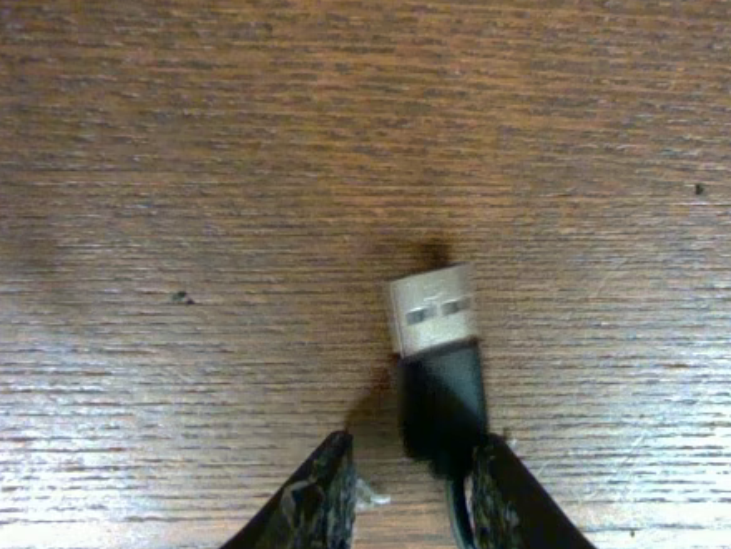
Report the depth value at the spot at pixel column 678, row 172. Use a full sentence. The spot at pixel column 678, row 172 sits 8.0cm from the camera.
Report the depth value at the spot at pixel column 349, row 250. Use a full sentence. The spot at pixel column 349, row 250 sits 8.9cm from the camera.
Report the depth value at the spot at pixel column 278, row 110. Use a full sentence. The spot at pixel column 278, row 110 sits 8.5cm from the camera.
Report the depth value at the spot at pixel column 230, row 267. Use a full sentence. The spot at pixel column 230, row 267 sits 9.2cm from the camera.
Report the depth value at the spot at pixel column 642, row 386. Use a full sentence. The spot at pixel column 642, row 386 sits 9.0cm from the camera.
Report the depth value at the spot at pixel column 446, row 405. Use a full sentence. The spot at pixel column 446, row 405 sits 9.4cm from the camera.
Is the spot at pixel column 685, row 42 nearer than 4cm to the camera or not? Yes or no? no
